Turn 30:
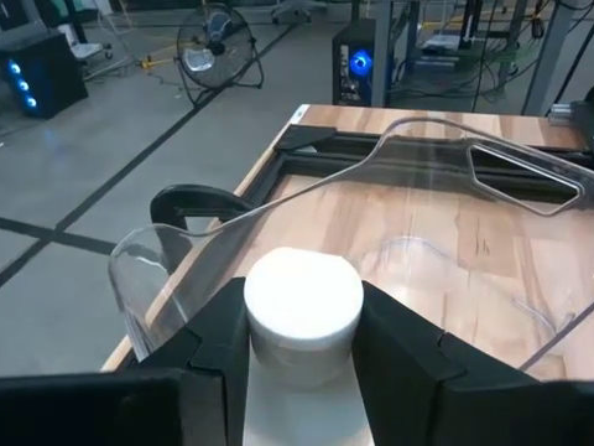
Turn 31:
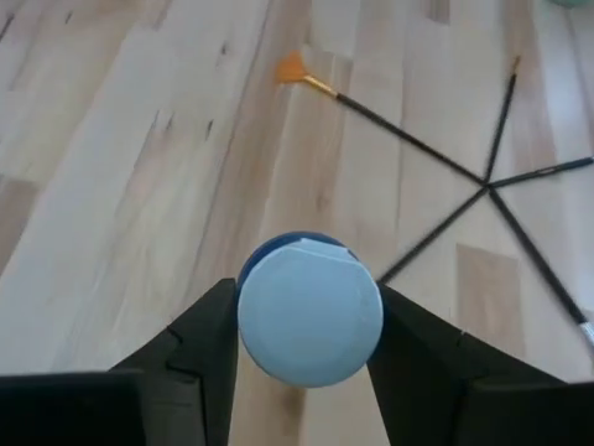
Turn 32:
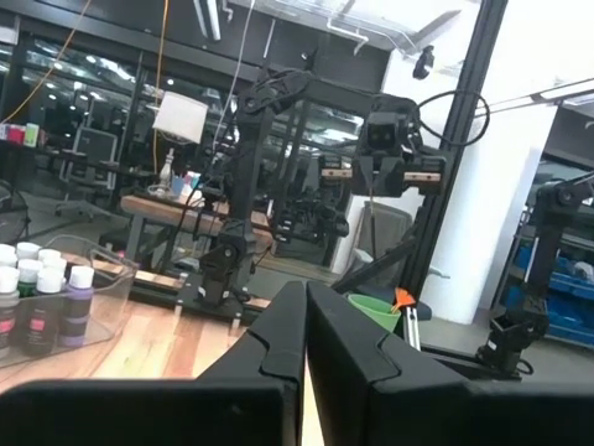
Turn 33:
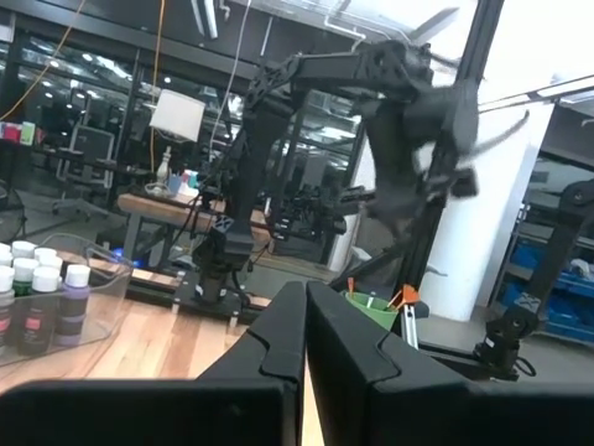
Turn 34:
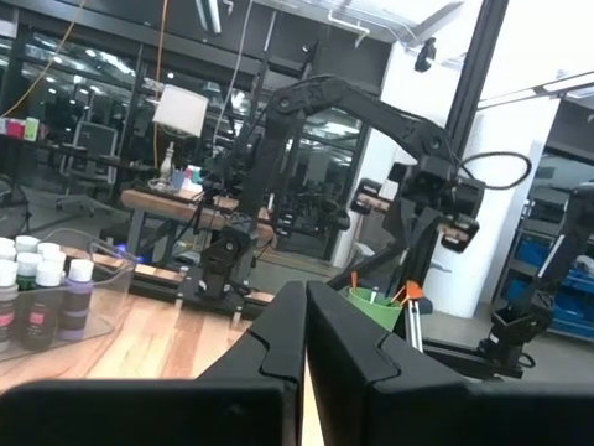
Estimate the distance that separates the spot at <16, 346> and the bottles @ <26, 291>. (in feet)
0.2

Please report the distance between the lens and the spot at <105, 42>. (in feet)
12.1

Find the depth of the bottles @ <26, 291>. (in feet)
1.4

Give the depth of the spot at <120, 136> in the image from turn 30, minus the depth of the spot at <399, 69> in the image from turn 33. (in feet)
6.7

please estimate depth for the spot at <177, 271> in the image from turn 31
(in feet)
0.7

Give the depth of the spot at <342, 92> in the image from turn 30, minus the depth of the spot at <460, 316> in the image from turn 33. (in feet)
-5.4

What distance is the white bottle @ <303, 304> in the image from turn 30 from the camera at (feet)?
0.3

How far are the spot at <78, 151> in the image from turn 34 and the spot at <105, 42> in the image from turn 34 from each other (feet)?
3.5

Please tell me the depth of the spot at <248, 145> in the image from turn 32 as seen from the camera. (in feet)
2.3

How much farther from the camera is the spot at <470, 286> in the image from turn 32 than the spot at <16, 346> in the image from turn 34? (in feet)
11.3

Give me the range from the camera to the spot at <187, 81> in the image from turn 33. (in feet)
12.5

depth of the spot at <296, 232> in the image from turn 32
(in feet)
9.1

